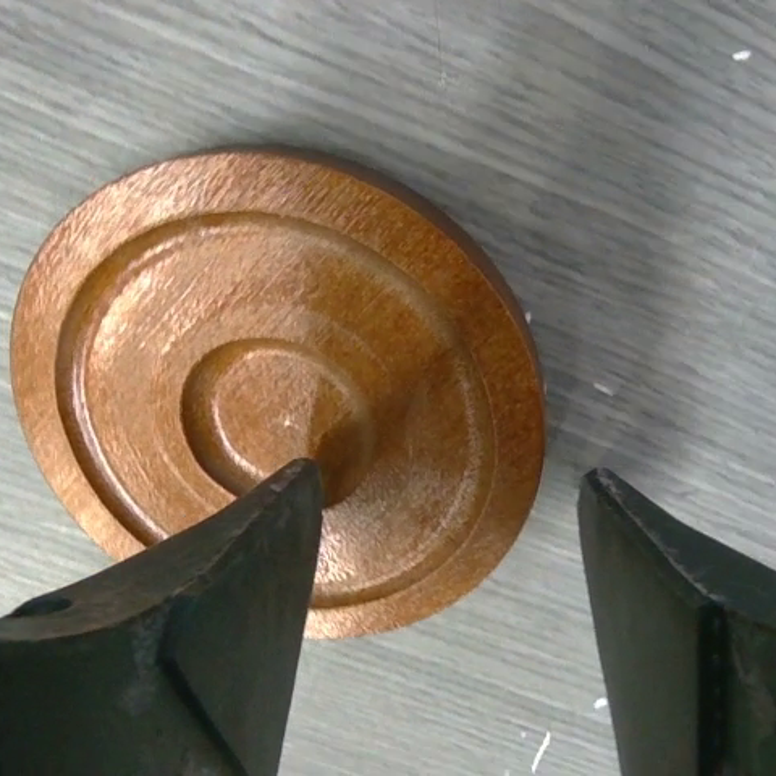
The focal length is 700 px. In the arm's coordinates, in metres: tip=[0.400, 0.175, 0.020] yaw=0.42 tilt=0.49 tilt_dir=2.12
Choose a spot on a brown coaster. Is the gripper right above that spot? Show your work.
Brown coaster: at (267, 319)
Where the gripper would land: (448, 481)
Offset right in the image ≈ -0.034 m
Offset up in the image ≈ 0.036 m
Image right, in the arm's axes = (cos(yaw), sin(yaw)) = (cos(0.42), sin(0.42)) = (0.913, 0.408)
Image up, in the arm's axes = (-sin(yaw), cos(yaw)) = (-0.408, 0.913)
Move = offset right × image right + offset up × image up = -0.034 × (0.913, 0.408) + 0.036 × (-0.408, 0.913) = (-0.046, 0.019) m
Target = tip + move = (0.400, 0.175) + (-0.046, 0.019) = (0.354, 0.194) m
Length of the move = √((-0.046)² + 0.019²) = 0.050 m
Lined up (within 0.02 m)? 0.050 ≥ 0.02, so no
